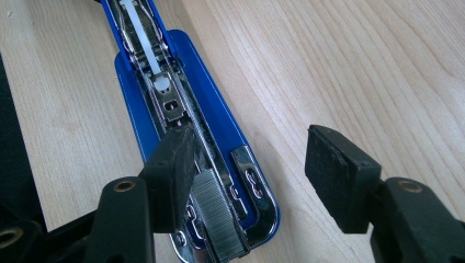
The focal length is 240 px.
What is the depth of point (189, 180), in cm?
8.7
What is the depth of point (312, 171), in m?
0.094
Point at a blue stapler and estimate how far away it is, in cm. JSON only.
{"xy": [173, 99], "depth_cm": 11.7}
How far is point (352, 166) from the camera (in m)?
0.068
